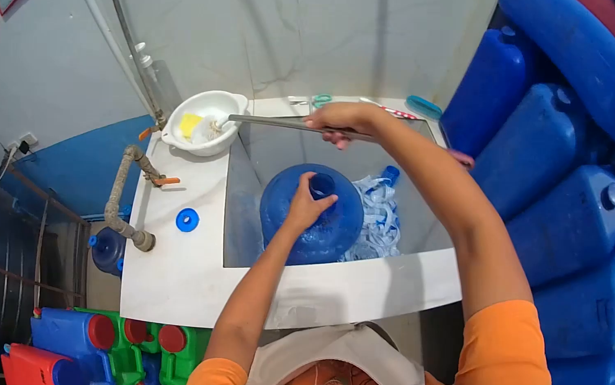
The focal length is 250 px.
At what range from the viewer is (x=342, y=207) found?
1.937ft

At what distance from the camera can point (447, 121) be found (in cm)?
64.8

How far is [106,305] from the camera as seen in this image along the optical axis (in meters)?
1.150

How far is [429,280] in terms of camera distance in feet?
1.609

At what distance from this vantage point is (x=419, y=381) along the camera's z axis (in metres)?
0.199

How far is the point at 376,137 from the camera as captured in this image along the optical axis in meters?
0.350

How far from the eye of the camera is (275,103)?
28.19 inches

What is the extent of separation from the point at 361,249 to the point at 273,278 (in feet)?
1.805

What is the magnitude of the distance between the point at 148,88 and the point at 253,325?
56.4 cm

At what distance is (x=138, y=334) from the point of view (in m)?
0.685

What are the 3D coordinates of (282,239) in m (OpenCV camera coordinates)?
(-0.044, 0.084, 0.447)

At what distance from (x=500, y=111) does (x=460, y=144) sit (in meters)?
0.158

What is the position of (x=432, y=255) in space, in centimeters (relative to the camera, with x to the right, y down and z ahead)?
(29.6, 14.3, 52.8)

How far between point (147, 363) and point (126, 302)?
70.9 centimetres

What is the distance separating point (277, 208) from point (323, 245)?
0.136 meters

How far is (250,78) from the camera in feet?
2.124

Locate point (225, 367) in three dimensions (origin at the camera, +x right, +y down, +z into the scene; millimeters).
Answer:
(-91, 198, 224)

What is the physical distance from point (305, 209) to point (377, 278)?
21.3 centimetres
